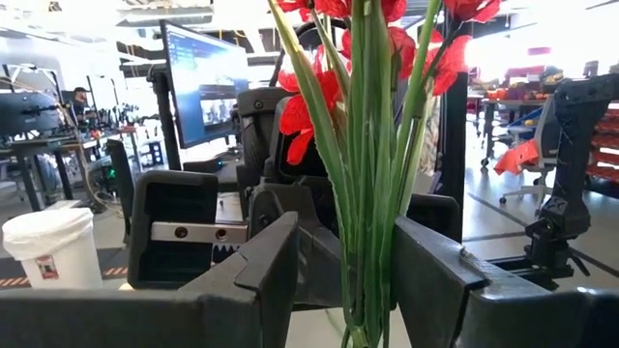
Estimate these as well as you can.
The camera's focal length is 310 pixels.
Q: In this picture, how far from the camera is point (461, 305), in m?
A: 0.060 m, roughly.
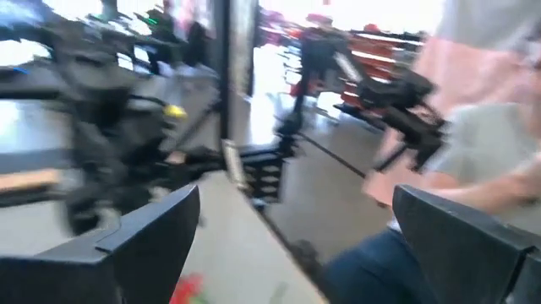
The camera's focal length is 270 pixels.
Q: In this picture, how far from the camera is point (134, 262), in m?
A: 0.065 m, roughly.
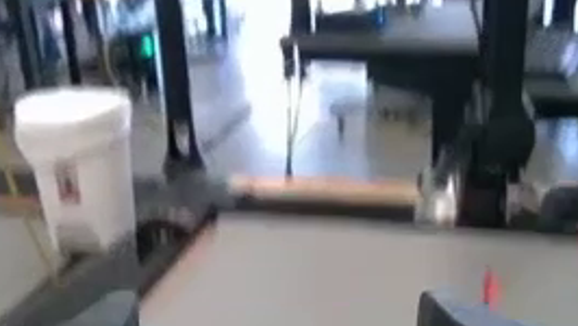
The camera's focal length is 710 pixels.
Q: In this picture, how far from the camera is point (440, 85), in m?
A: 1.384 m, roughly.
